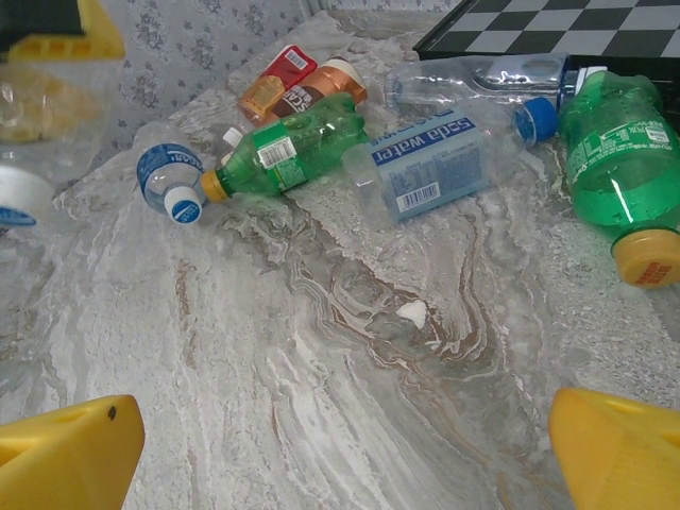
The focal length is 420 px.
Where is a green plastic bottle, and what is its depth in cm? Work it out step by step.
Position in the image: (284, 154)
Edge pixels: (206, 192), (361, 118)
Span in pixels = √((361 − 206)² + (192 − 118)²) = 172 px
Real span ≈ 15.7 cm
Distance from the camera = focal length × real span ÷ span in pixels = 420 × 15.7 ÷ 172 = 38.3 cm
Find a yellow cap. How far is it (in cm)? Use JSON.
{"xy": [648, 254], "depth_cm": 20.5}
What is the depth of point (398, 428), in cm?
23.0
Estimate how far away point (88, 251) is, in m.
0.447
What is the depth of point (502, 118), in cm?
29.7
